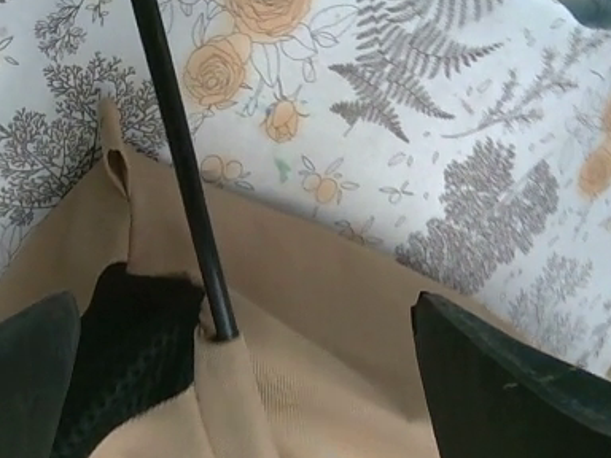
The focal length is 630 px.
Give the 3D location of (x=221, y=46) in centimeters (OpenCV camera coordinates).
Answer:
(-3.5, -7.7, 26.0)

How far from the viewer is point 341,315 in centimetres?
24.2

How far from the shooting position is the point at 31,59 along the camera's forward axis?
0.229 m

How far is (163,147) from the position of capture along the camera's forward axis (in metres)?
0.265

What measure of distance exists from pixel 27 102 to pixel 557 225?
308 mm

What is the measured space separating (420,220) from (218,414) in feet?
0.630

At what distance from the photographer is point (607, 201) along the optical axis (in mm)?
403

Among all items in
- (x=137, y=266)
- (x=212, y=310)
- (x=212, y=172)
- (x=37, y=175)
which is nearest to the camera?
(x=212, y=310)

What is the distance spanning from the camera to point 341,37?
0.925 feet

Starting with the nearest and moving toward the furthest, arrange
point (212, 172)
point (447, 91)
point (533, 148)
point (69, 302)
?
point (69, 302) < point (212, 172) < point (447, 91) < point (533, 148)

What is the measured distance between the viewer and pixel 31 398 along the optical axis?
4.37 inches

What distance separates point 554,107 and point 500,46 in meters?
0.056

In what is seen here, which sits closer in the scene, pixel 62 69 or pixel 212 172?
pixel 62 69

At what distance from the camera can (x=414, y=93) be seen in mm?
311

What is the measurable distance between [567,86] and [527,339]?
165mm

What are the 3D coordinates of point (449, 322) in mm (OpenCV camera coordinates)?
(27, 17, 121)

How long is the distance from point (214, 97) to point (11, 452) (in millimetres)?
190

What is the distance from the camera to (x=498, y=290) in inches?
15.42

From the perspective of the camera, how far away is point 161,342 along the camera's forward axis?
187mm

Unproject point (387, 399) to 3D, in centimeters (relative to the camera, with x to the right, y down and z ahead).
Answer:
(2.7, 5.7, 21.1)

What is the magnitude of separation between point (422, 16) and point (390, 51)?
0.022m

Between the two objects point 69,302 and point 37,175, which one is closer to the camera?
point 69,302
